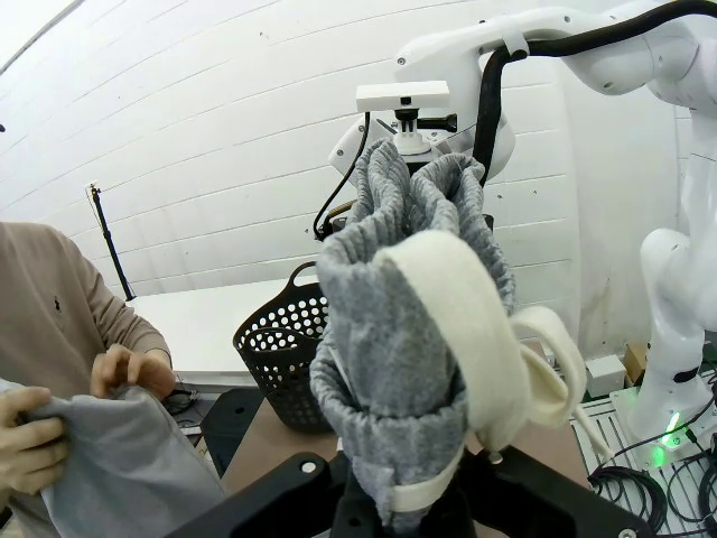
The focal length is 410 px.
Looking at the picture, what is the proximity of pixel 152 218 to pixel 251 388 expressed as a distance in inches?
42.91

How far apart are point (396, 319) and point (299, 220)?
1.737 m

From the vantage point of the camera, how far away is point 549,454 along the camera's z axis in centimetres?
52.7

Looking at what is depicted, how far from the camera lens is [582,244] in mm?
1588

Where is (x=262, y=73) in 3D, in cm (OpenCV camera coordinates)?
(-40.7, -87.0, 158.3)

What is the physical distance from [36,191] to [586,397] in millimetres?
3213

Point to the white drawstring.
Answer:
(450, 300)

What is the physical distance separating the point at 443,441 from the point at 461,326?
2.5 centimetres

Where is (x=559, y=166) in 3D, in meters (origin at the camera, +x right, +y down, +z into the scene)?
(0.847, -0.448, 1.505)

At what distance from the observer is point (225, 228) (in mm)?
1841

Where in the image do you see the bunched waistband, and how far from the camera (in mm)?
(392, 337), 74 mm

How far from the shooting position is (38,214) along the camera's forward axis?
6.646ft

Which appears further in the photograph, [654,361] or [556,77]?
[556,77]

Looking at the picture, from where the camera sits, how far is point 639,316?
163.5 cm

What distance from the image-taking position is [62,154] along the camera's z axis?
6.049ft

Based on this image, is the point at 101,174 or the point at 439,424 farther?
the point at 101,174

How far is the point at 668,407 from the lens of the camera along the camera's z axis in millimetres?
551

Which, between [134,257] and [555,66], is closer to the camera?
[555,66]

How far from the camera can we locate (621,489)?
534 millimetres
